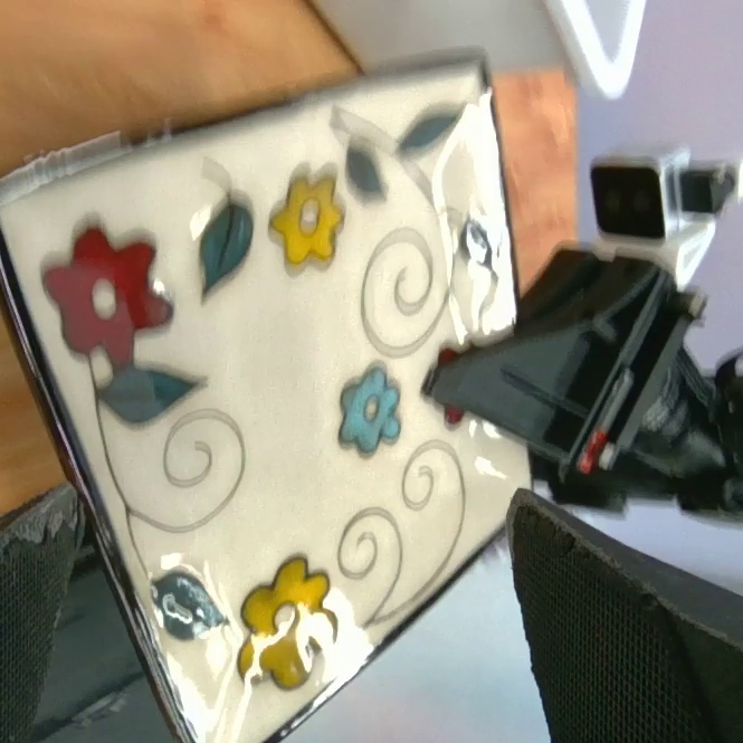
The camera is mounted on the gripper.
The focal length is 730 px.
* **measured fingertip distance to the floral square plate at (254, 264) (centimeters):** 11
